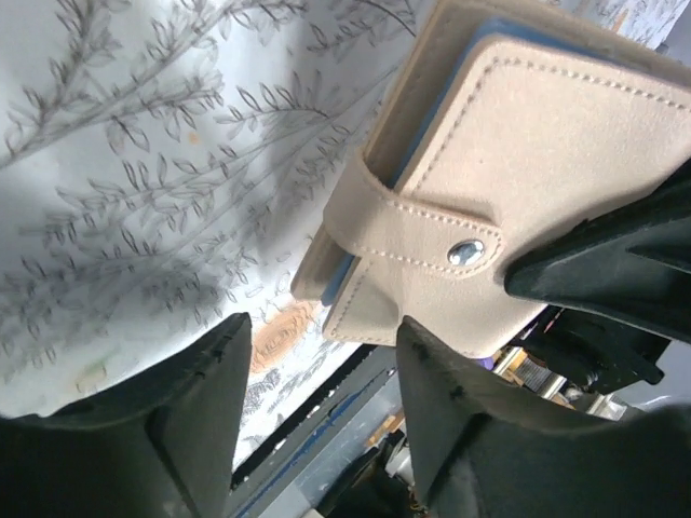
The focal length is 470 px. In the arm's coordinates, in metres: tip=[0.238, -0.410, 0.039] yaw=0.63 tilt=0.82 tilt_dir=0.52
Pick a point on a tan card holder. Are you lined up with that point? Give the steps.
Tan card holder: at (565, 130)
Spot straight below the gripper: (320, 322)
Offset right in the image ≈ 0.047 m
Offset up in the image ≈ 0.067 m
Image right, in the arm's axes = (cos(yaw), sin(yaw)) = (cos(0.63), sin(0.63)) = (0.808, 0.589)
Image up, in the arm's axes = (-sin(yaw), cos(yaw)) = (-0.589, 0.808)
Move = offset right × image right + offset up × image up = 0.047 × (0.808, 0.589) + 0.067 × (-0.589, 0.808) = (-0.001, 0.082) m
Goal = tip + move = (0.238, -0.410) + (-0.001, 0.082) = (0.237, -0.328) m
Length of the move = √((-0.001)² + 0.082²) = 0.082 m
Lined up (within 0.02 m)? 0.082 ≥ 0.02, so no
